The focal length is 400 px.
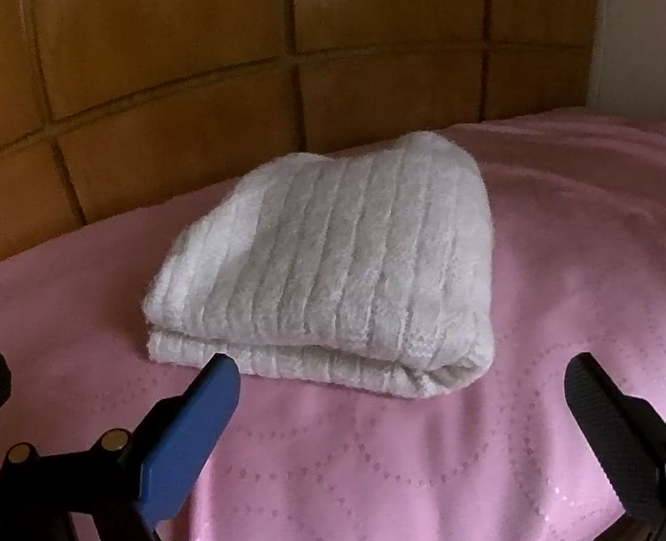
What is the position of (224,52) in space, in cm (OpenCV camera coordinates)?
(-13.7, -24.8, 40.4)

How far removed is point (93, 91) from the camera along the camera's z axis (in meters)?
0.366

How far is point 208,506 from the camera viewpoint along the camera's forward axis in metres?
0.141

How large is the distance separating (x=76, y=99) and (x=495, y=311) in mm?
476

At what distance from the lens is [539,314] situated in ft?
0.663

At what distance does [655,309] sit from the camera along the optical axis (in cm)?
18.8

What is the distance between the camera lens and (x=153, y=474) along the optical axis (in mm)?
73

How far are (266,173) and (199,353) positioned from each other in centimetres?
12.0

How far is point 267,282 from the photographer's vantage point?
0.569 ft

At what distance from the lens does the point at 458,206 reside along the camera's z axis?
191 mm

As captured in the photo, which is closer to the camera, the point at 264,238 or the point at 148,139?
the point at 264,238

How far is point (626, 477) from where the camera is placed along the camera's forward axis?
0.199 feet

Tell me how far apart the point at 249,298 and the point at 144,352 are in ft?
0.319

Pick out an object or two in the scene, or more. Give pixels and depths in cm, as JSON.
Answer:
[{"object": "white ribbed knit garment", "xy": [336, 262], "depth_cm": 17.2}, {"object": "glossy wooden panelled headboard", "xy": [207, 10], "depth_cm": 36.5}, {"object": "pink bedspread", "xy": [413, 494], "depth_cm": 13.9}]

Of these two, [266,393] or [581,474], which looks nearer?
[581,474]

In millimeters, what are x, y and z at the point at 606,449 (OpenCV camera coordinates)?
(63, 45, 72)

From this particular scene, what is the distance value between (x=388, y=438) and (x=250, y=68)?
42.9cm

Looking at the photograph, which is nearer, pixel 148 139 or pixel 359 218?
pixel 359 218
